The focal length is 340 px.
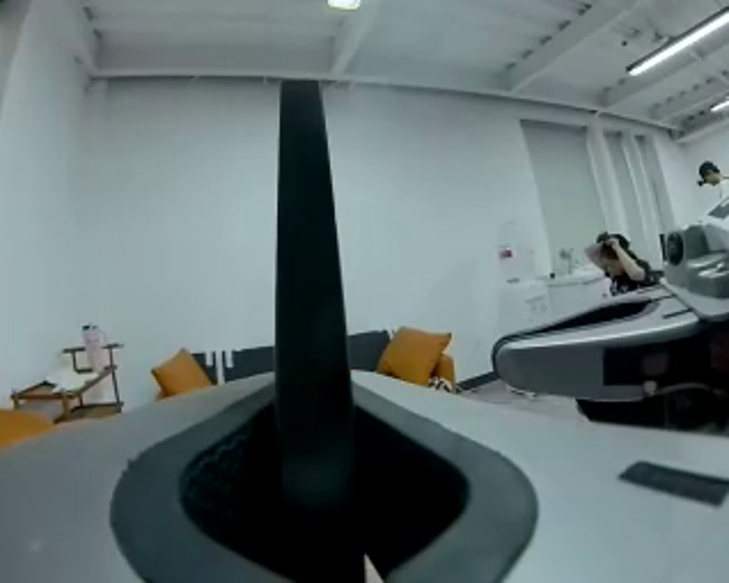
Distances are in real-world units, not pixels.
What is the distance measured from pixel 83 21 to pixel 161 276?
1.826 meters

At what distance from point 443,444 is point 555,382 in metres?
0.111

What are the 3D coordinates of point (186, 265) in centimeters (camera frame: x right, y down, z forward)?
(-118.1, -14.0, 213.2)

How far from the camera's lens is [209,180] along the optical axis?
7.137 ft

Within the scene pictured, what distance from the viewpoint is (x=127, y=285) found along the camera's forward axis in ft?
6.488

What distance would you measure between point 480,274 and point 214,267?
2151 millimetres

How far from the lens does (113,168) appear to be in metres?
1.906

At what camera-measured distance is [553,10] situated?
201.7cm

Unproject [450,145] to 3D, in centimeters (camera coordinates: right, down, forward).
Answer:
(80.7, -127.6, 291.4)

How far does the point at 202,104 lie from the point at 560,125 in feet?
12.866

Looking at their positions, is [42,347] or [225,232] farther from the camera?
[225,232]

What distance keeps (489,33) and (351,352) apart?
276.2cm

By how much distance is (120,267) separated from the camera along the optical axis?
1.954 meters

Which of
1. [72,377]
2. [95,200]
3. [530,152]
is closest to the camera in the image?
[72,377]

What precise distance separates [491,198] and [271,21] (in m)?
2.402

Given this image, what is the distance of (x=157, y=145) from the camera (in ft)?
6.639

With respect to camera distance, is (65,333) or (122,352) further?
(122,352)

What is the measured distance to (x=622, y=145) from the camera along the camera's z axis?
406.9 cm

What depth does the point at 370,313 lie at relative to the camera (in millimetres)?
2617

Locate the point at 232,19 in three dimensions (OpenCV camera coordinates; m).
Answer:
(-0.868, -1.823, 1.756)

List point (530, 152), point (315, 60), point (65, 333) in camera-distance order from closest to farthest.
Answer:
point (65, 333)
point (315, 60)
point (530, 152)

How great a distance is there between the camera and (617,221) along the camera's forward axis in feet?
12.309
